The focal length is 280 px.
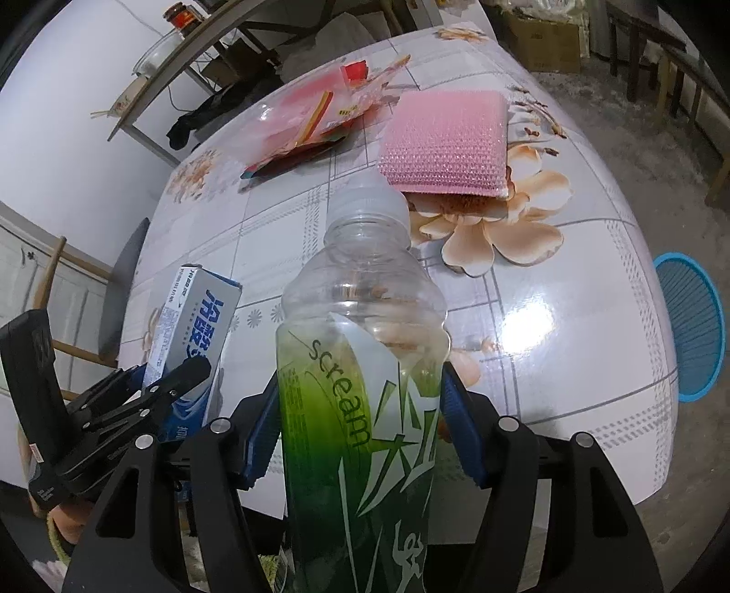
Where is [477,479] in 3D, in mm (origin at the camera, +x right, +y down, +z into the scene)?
(34, 52, 65)

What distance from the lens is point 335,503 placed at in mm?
76

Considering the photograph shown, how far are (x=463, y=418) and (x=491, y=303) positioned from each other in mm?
68

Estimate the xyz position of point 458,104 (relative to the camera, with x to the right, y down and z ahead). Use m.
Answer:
(0.064, -0.131, 0.145)

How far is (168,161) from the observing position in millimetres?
842

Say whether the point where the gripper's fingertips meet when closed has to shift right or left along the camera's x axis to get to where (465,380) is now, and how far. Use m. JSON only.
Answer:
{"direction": "right", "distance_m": 0.048}

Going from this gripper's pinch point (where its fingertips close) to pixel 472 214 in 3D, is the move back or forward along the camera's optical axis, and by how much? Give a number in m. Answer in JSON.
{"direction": "forward", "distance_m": 0.021}

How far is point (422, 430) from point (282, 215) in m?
0.20

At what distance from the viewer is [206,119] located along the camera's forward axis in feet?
2.63

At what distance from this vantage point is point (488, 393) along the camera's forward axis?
0.383 ft

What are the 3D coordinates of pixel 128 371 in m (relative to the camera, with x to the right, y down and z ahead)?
(-0.192, 0.058, 0.166)

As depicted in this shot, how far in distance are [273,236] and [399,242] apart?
0.14 m

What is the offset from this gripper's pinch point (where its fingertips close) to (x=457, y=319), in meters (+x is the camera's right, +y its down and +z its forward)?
(0.047, -0.028, 0.007)

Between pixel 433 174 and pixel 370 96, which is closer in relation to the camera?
pixel 433 174

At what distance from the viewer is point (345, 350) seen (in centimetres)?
8.8

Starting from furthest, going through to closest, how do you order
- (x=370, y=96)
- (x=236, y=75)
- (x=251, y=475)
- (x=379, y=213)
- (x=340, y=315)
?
(x=236, y=75) → (x=370, y=96) → (x=379, y=213) → (x=340, y=315) → (x=251, y=475)

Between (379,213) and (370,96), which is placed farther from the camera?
(370,96)

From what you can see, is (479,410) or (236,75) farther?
(236,75)

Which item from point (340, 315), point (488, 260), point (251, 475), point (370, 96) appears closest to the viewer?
point (251, 475)

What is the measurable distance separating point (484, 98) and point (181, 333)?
0.868ft

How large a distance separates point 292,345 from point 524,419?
0.347 feet

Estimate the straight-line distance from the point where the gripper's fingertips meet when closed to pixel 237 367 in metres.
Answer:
0.11

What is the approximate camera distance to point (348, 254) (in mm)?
109

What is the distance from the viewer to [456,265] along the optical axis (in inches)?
5.72

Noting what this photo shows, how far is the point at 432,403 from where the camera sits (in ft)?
0.32

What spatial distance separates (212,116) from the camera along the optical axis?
0.79m

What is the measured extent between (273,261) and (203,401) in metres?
0.12
